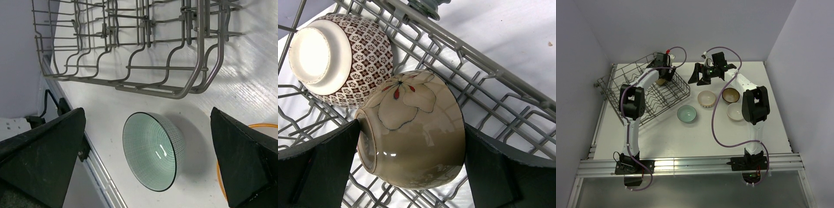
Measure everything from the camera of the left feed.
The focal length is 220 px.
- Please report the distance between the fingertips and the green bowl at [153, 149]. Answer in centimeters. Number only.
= 22.3
